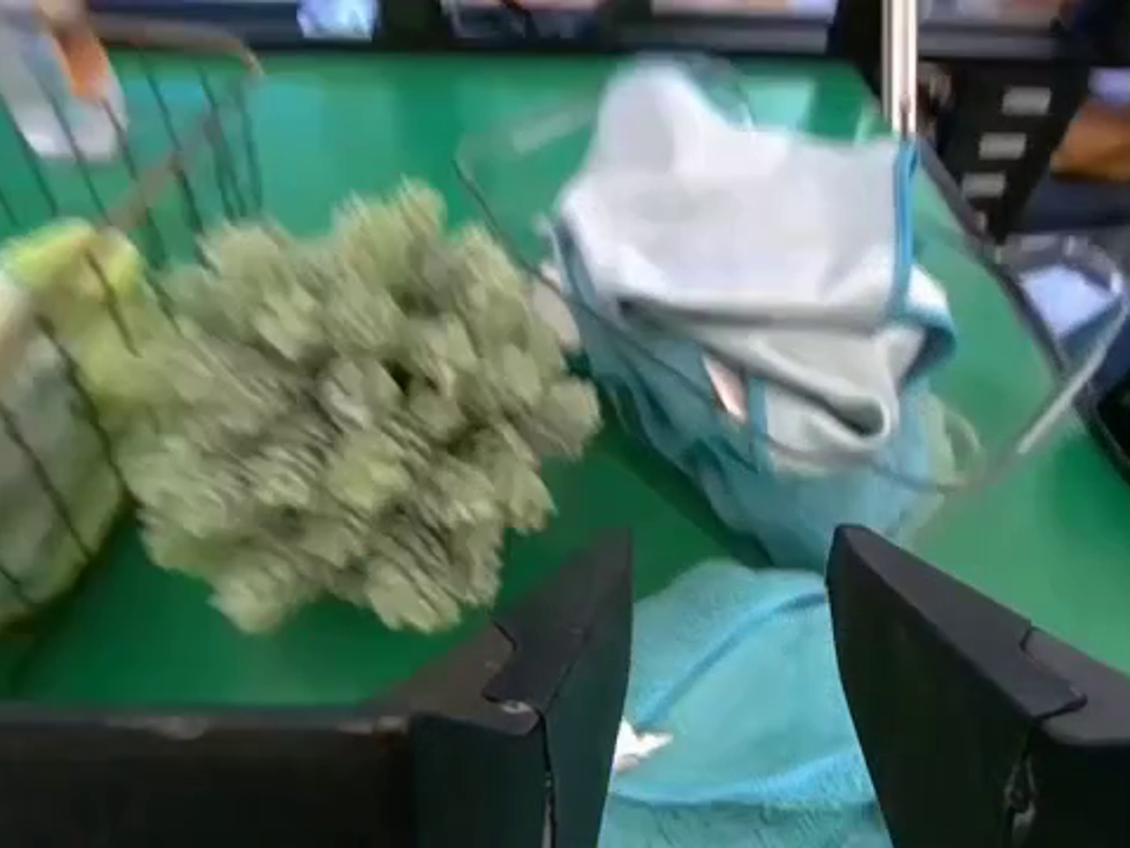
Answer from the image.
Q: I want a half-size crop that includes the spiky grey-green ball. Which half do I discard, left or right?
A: Right
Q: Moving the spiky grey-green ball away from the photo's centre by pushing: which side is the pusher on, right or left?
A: Right
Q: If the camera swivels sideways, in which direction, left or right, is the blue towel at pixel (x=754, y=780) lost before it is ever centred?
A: Left
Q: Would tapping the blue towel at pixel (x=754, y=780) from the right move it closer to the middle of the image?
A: Yes
